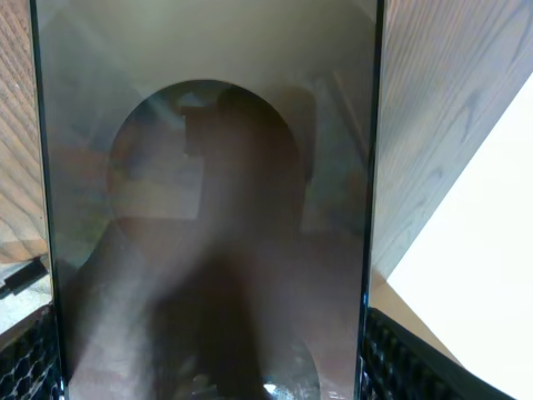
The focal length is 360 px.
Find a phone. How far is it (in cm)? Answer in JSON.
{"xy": [208, 99], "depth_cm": 8.1}
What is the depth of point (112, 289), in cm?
9.0
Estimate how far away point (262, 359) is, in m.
0.091
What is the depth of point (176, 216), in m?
0.086
